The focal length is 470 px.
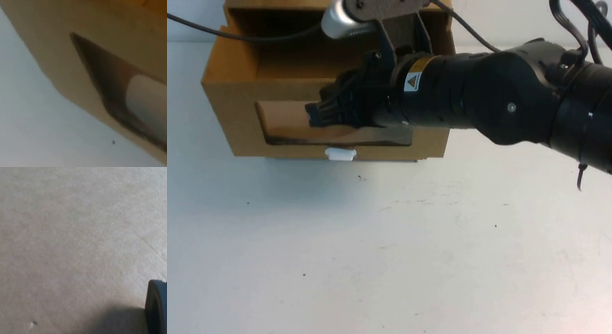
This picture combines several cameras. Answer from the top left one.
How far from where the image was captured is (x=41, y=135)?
42.3 centimetres

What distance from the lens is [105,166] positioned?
395 mm

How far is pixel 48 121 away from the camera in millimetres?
429

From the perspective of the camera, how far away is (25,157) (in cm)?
41.7

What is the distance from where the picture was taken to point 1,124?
43.9cm

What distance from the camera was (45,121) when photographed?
0.429 m
